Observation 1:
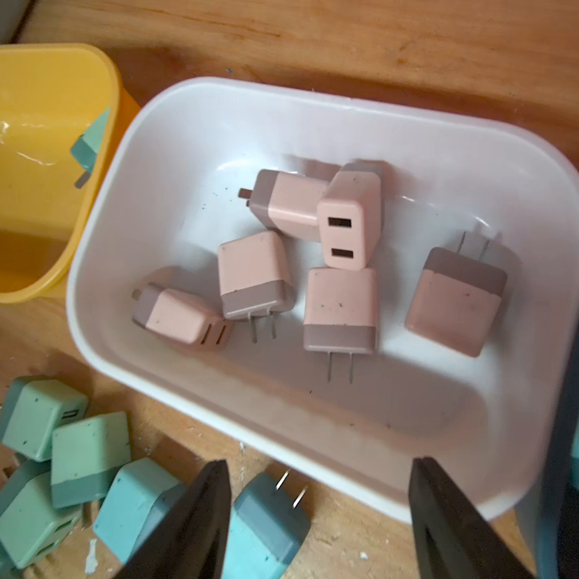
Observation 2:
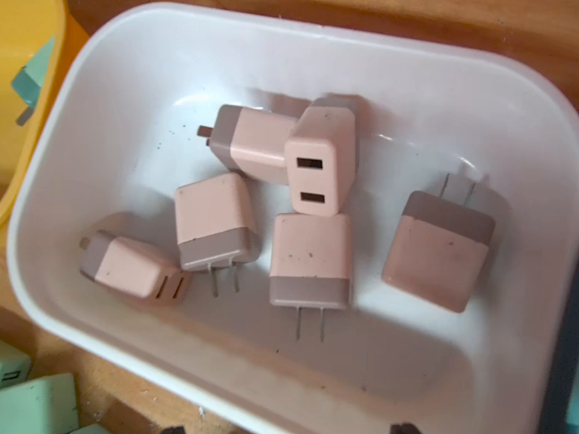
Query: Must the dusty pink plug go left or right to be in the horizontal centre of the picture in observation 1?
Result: right
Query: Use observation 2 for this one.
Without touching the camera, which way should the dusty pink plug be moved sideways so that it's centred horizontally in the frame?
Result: right
